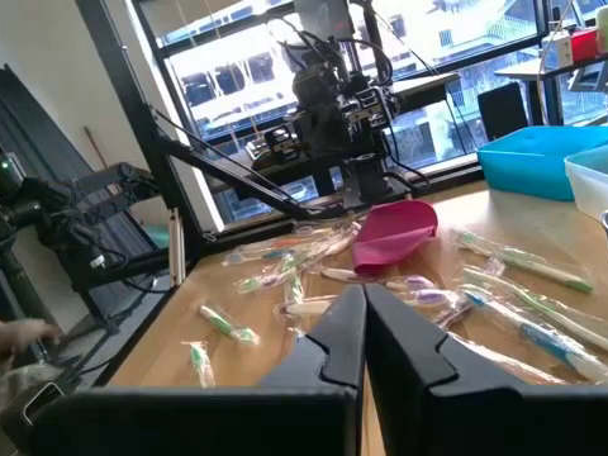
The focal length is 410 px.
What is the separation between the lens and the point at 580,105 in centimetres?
315.6

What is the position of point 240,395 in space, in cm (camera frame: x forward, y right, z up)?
(3.6, -0.5, -1.4)

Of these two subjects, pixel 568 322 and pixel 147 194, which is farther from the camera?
pixel 147 194

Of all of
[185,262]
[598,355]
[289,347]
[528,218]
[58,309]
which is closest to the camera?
[598,355]

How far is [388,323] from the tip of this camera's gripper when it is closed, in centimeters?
2.8

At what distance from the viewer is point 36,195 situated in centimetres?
80.5

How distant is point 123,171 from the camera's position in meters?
0.95

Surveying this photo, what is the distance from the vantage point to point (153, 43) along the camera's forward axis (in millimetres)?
3583

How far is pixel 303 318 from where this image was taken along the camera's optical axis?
46.3cm

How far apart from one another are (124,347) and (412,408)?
0.56 meters

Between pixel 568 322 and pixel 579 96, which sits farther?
pixel 579 96

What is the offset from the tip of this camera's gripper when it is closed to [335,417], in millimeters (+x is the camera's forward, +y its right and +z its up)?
(-74, -15, 3)

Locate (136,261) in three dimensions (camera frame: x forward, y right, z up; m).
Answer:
(0.888, -0.349, -0.070)

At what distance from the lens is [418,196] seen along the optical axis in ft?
2.41

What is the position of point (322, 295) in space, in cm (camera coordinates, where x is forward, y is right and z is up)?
(50.9, 2.4, -8.3)

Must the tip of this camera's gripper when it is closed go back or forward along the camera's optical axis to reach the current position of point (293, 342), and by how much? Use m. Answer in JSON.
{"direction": "forward", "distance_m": 0.326}

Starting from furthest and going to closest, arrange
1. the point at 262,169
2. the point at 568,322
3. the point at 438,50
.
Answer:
1. the point at 438,50
2. the point at 262,169
3. the point at 568,322

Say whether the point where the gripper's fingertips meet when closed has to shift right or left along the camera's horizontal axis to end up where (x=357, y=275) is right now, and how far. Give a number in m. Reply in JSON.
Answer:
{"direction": "right", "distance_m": 0.051}

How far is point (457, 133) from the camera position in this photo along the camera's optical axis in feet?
11.47

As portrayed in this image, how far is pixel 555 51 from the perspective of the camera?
2038 millimetres

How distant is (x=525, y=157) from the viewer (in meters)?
0.56

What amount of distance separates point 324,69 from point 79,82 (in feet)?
11.14

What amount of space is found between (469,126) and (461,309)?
136.73 inches

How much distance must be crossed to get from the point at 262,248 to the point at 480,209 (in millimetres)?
365

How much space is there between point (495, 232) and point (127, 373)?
1.574 feet

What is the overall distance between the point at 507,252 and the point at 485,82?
3.43m

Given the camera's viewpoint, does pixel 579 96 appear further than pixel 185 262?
Yes
